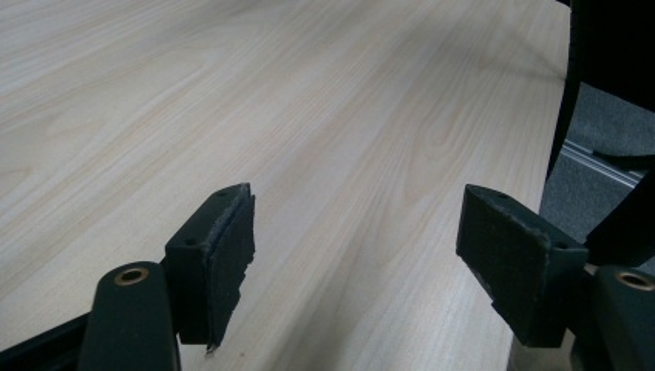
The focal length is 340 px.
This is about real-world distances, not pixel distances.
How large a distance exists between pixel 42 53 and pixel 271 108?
0.148 metres

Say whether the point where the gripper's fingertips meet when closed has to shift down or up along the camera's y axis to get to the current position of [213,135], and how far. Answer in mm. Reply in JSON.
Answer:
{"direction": "up", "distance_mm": 36}

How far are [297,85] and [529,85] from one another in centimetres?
18.6

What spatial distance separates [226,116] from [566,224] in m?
1.114

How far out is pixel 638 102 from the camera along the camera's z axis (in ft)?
3.729

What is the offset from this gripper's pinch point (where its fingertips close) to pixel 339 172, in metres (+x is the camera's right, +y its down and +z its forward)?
(-0.003, -0.015, 0.077)

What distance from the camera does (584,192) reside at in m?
1.072

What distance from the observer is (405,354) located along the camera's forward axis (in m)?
0.141

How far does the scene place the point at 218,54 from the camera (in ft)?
0.762

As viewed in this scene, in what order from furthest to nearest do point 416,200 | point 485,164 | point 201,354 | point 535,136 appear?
point 535,136
point 485,164
point 416,200
point 201,354

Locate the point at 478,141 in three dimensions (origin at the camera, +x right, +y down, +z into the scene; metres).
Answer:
(0.099, -0.029, 0.221)

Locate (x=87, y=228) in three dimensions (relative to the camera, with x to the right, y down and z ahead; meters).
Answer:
(-0.110, 0.019, 0.152)

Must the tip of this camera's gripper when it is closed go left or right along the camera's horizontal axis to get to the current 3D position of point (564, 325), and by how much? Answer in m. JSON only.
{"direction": "right", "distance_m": 0.040}

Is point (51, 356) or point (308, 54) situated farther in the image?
point (308, 54)

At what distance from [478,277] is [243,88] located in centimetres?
18.0

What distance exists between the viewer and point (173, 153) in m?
0.181

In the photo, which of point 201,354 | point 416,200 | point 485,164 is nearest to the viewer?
point 201,354

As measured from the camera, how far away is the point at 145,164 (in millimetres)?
175

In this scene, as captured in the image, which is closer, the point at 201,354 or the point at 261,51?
the point at 201,354

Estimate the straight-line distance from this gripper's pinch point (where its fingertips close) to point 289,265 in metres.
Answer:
0.058

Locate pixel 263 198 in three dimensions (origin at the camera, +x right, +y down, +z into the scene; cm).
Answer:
(-3.3, 0.7, 17.4)

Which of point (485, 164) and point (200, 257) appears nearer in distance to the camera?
point (200, 257)

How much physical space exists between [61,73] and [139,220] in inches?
4.75

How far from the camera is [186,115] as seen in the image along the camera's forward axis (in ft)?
0.649

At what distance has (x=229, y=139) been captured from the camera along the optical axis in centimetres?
19.2

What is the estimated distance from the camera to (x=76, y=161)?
0.557 feet

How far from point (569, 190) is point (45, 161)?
1284mm
